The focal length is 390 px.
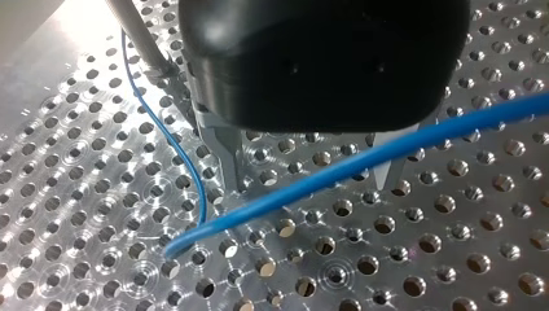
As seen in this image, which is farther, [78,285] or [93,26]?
[93,26]

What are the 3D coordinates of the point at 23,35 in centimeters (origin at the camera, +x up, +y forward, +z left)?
(9.7, 28.9, 18.7)

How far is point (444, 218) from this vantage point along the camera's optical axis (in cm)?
17.4

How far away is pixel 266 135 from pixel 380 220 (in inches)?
2.90

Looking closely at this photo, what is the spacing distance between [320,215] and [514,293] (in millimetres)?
83

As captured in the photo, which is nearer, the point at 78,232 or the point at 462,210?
the point at 462,210

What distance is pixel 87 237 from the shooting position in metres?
0.198

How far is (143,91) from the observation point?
0.240 m

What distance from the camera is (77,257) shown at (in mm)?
194

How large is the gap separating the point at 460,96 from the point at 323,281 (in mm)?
117

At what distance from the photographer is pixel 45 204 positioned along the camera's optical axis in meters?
0.212

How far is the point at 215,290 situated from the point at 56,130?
5.61 inches

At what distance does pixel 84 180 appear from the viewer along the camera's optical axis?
8.45 inches

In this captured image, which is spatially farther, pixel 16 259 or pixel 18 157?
pixel 18 157

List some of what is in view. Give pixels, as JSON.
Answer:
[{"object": "cable", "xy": [451, 128]}]

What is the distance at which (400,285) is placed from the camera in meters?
0.164

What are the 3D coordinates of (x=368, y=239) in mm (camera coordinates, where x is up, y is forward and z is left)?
(-32, 175, -40)

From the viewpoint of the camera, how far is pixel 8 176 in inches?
8.89
